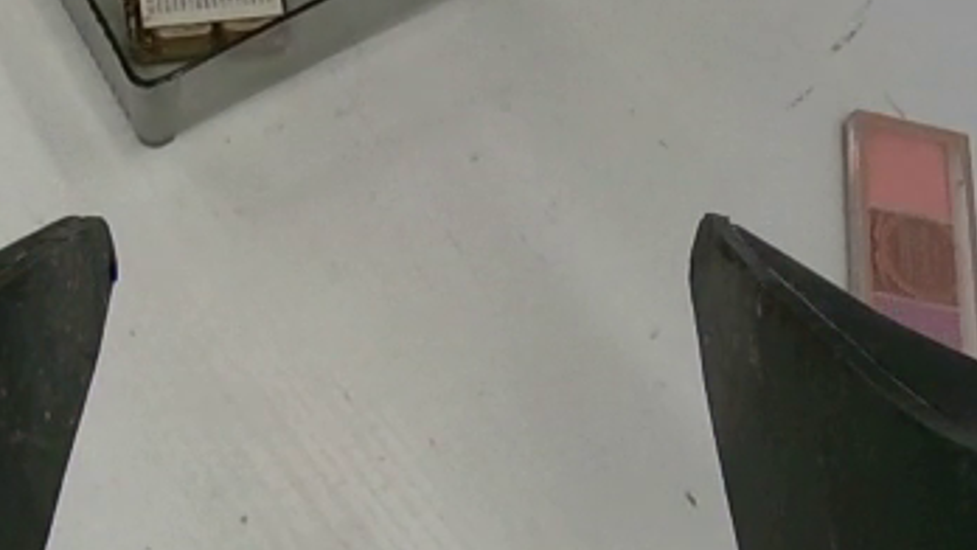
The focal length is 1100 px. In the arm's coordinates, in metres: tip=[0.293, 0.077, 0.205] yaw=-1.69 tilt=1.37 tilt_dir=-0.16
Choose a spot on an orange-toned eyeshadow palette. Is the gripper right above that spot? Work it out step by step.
Orange-toned eyeshadow palette: pixel (913, 239)
Going straight down, the gripper lands at: (273, 485)
Gap right in the image ≈ 0.216 m
Gap up in the image ≈ 0.090 m
Image right, in the arm's axes = (cos(yaw), sin(yaw)) = (cos(-1.69), sin(-1.69)) = (-0.119, -0.993)
Image up, in the arm's axes = (-sin(yaw), cos(yaw)) = (0.993, -0.119)
Move = gap right × image right + gap up × image up = 0.216 × (-0.119, -0.993) + 0.090 × (0.993, -0.119) = (0.064, -0.225) m
Target = tip + move = (0.293, 0.077) + (0.064, -0.225) = (0.357, -0.148) m
Length of the move = √(0.064² + (-0.225)²) = 0.234 m
Lined up (within 0.02 m)? 0.234 ≥ 0.02, so no
